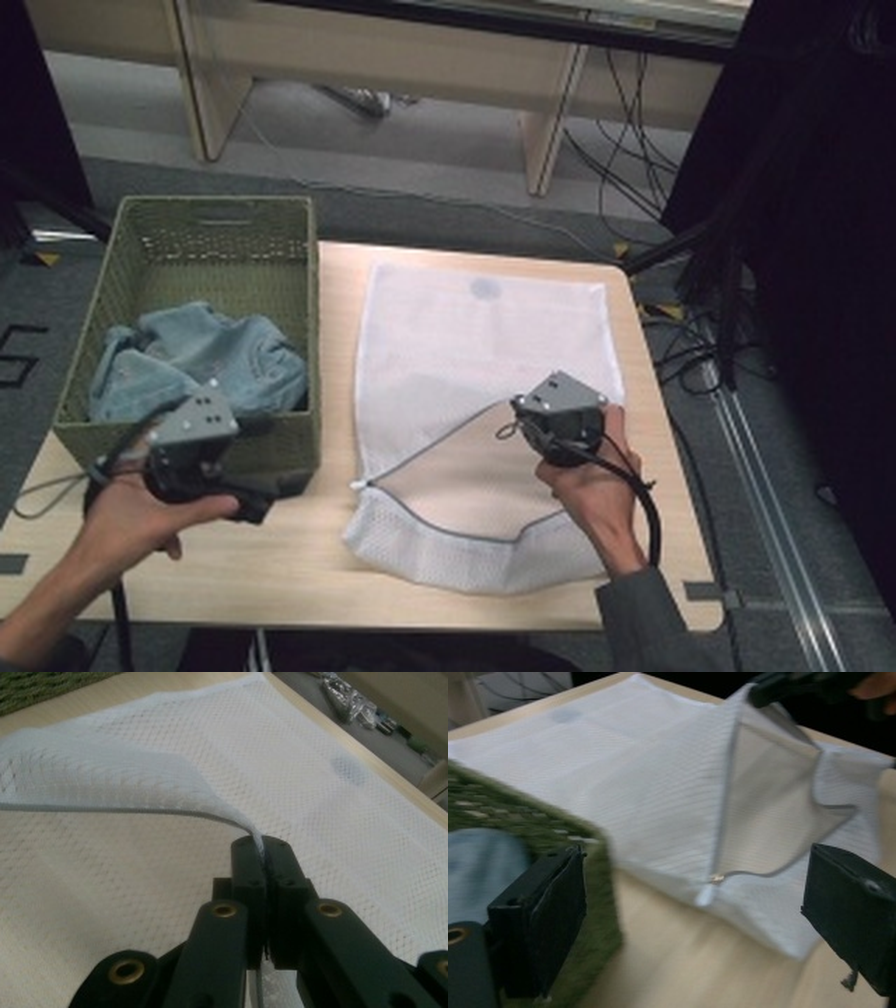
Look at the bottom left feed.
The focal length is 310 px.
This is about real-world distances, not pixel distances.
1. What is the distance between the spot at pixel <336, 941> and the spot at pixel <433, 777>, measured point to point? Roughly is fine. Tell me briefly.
128 cm or so.
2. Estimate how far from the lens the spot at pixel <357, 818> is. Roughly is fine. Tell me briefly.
About 31 cm from the camera.
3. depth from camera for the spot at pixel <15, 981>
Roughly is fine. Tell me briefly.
I'd estimate 16 cm.
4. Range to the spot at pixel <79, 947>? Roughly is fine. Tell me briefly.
Somewhere near 17 cm.
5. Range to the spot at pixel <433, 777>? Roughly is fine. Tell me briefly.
Roughly 108 cm from the viewpoint.
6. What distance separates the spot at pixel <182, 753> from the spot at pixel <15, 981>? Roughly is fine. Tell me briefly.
Around 21 cm.
